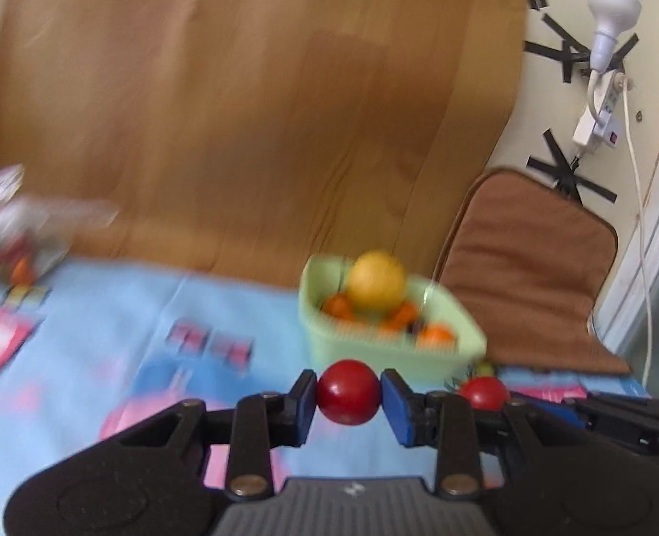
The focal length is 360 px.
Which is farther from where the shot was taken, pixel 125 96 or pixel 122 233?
pixel 122 233

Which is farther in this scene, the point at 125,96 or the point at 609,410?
the point at 125,96

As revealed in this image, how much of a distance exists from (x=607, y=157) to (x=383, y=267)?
47.0 centimetres

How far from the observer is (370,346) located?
278 millimetres

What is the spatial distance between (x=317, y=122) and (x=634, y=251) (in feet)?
2.15

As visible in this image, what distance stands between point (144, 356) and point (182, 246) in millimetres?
210

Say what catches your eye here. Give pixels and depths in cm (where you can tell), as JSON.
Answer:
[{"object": "brown cushioned chair", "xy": [532, 272], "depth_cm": 51.1}, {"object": "yellow fruit", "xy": [376, 279], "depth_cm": 38.1}, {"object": "light green basket", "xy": [460, 349]}, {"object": "red cherry tomato", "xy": [347, 391], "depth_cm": 13.8}, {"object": "wooden board", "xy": [249, 109], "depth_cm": 38.6}]

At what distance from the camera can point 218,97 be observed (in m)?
0.38

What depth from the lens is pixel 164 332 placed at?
298mm

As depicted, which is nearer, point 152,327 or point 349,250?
point 152,327

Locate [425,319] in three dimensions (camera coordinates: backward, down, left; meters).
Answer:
(-0.422, 0.062, -0.116)

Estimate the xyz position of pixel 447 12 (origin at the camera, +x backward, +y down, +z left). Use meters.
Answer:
(-0.348, -0.326, -0.139)

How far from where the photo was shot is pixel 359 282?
38.6 cm

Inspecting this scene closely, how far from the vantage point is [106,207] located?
0.39 metres

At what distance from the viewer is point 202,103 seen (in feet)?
1.24

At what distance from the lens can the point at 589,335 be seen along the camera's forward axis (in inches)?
20.69

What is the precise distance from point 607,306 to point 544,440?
0.73m

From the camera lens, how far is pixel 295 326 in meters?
0.37
